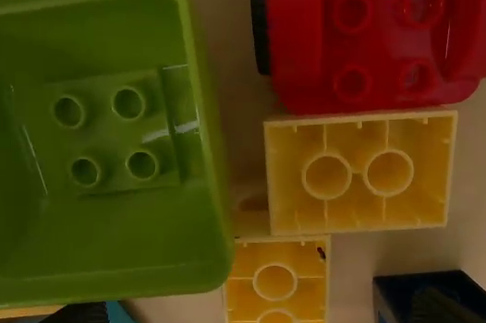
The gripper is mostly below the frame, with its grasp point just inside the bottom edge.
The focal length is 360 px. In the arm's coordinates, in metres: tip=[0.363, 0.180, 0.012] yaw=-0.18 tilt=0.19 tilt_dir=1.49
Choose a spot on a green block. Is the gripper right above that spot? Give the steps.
Green block: pixel (10, 186)
Going straight down, the gripper lands at: (260, 283)
Offset right in the picture: about -0.069 m
Offset up in the picture: about 0.031 m
Picture right, in the arm's axes = (cos(yaw), sin(yaw)) = (cos(-0.18), sin(-0.18)) = (0.984, -0.179)
Picture up, in the arm's axes = (-sin(yaw), cos(yaw)) = (0.179, 0.984)
Move = offset right * picture right + offset up * picture up = -0.069 * (0.984, -0.179) + 0.031 * (0.179, 0.984) = (-0.062, 0.043) m
Goal = tip + move = (0.363, 0.180) + (-0.062, 0.043) = (0.301, 0.223) m
Distance to move = sqrt((-0.062)^2 + 0.043^2) = 0.075 m
Lined up (within 0.02 m)? 0.075 >= 0.02, so no
